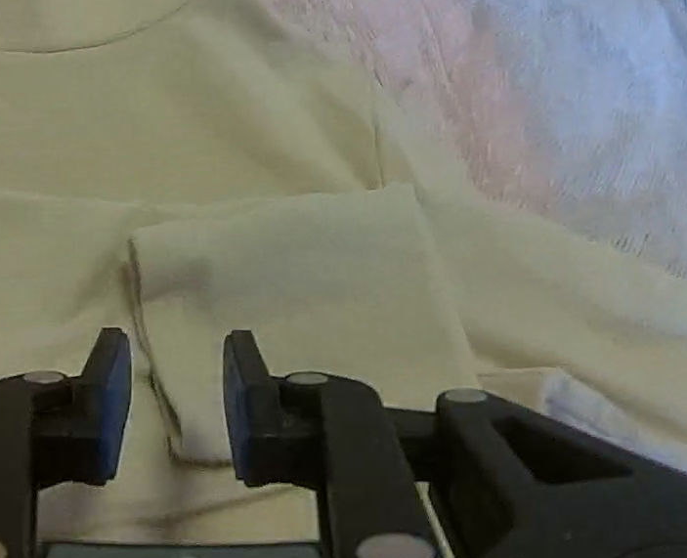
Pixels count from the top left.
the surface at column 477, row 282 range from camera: 28 centimeters
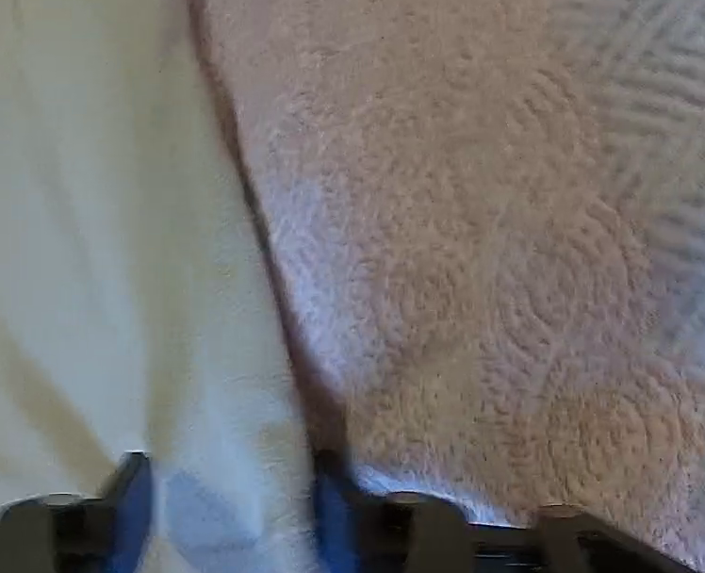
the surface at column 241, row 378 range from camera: 16 centimeters
